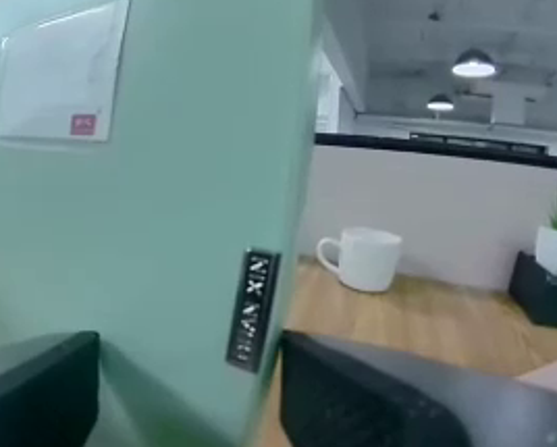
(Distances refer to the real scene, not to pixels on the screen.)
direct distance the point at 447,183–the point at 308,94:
590mm
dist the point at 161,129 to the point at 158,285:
46mm
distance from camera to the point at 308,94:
80mm
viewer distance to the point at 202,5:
75mm
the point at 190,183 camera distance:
82mm
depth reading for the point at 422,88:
5564mm
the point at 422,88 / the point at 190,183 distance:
6607mm
